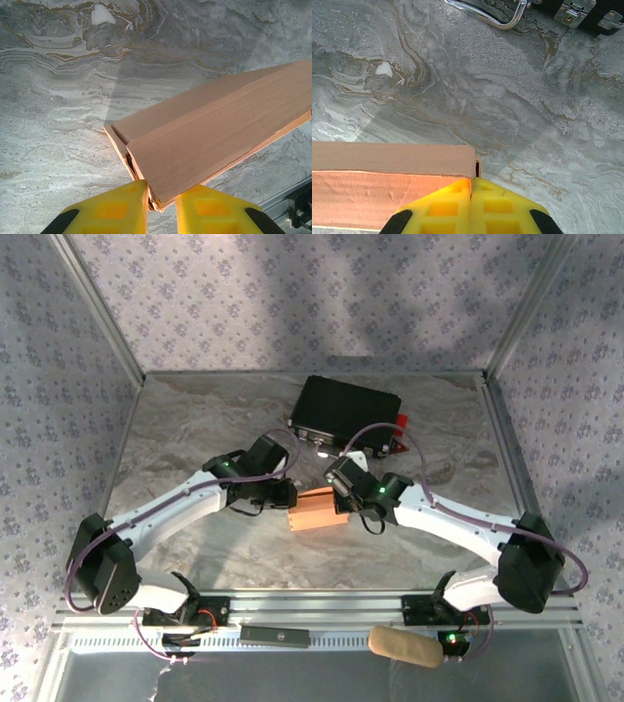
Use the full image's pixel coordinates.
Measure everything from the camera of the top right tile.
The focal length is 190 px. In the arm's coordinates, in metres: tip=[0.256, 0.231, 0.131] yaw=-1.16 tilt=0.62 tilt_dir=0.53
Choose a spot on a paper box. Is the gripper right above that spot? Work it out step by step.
Paper box: at (385, 190)
Going straight down, the gripper lands at: (479, 168)
Gap right in the picture ≈ -0.050 m
Gap up in the picture ≈ -0.002 m
Picture right, in the arm's axes = (cos(yaw), sin(yaw)) = (cos(-1.16), sin(-1.16)) = (0.399, -0.917)
Picture up, in the arm's axes = (-sin(yaw), cos(yaw)) = (0.917, 0.399)
Move = gap right × picture right + gap up × picture up = -0.050 × (0.399, -0.917) + (-0.002) × (0.917, 0.399) = (-0.022, 0.045) m
Goal = tip + move = (0.256, 0.231) + (-0.022, 0.045) = (0.234, 0.276) m
Distance to move = √((-0.022)² + 0.045²) = 0.050 m
Lined up (within 0.02 m)? 0.050 ≥ 0.02, so no
